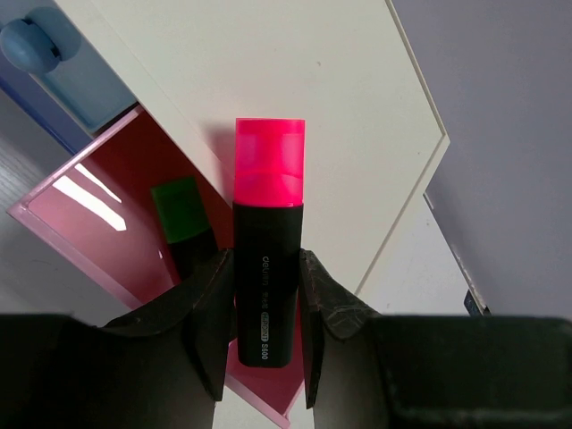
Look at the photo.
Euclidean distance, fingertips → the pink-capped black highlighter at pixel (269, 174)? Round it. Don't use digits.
Four centimetres
